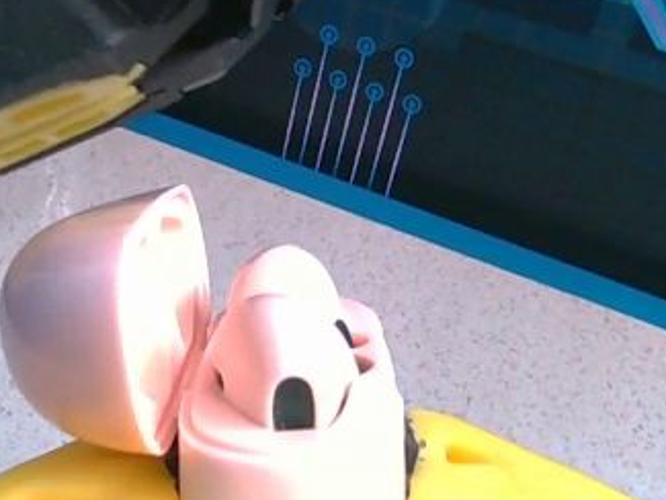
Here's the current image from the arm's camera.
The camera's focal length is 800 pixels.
Query: Has the spot at column 316, row 123 got more than 70 inches of space between it and the camera? Write 1 for yes and 0 for no.
Result: 0
Query: Has the spot at column 253, row 439 got more than 4.8 inches of space between it and the camera? Write 1 for yes and 0 for no.
Result: 0
Query: Has the spot at column 130, row 464 got more than 5 inches of space between it and the camera? Write 1 for yes and 0 for no.
Result: 0
Query: Has the spot at column 638, row 138 got more than 61 inches of space between it and the camera? Write 1 for yes and 0 for no.
Result: 0
Query: Has the spot at column 123, row 470 got more than 5.4 inches of space between it and the camera? Write 1 for yes and 0 for no.
Result: 0
